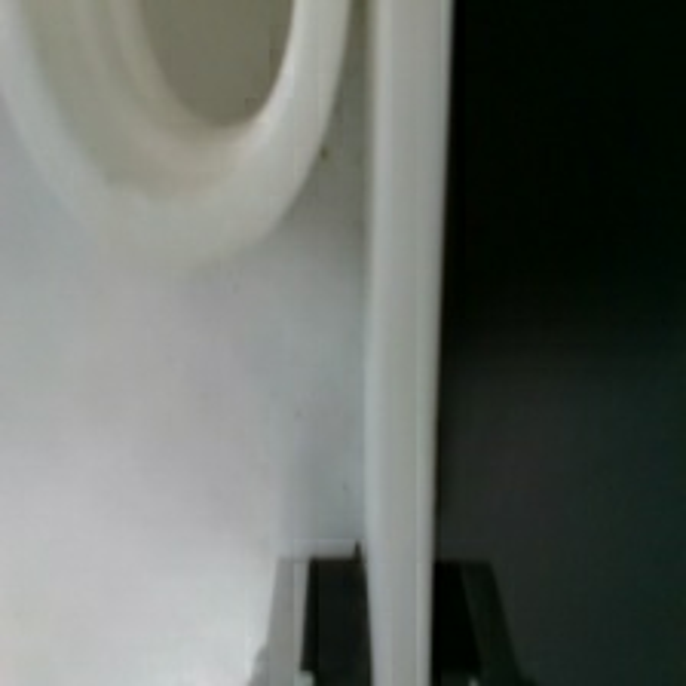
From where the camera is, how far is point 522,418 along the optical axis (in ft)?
0.343

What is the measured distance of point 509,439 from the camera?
10.5cm

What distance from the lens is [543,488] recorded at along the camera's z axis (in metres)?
0.108
